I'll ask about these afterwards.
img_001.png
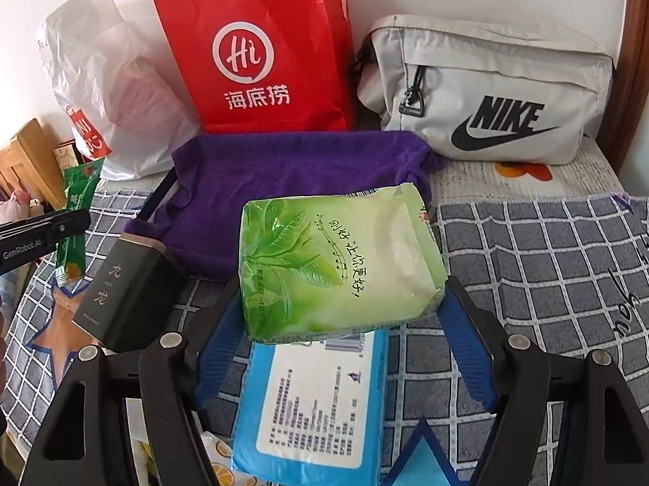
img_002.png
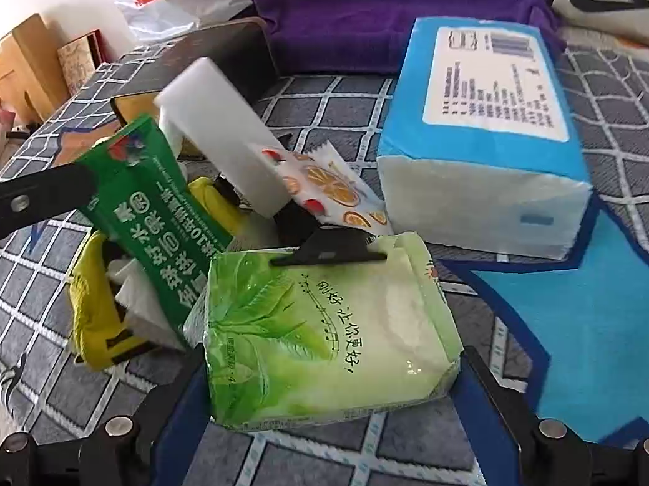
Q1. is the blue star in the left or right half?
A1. right

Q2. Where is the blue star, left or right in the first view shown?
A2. right

